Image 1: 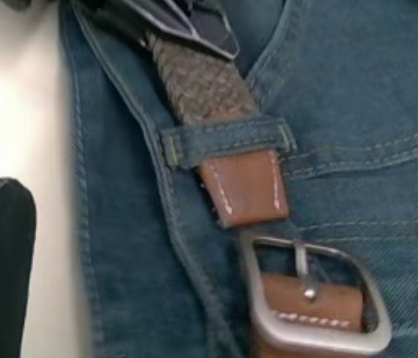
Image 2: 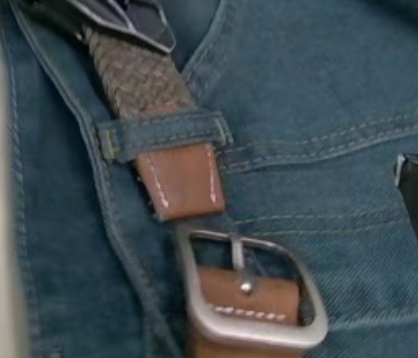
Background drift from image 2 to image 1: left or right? right
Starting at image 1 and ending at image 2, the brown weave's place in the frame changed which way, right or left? left
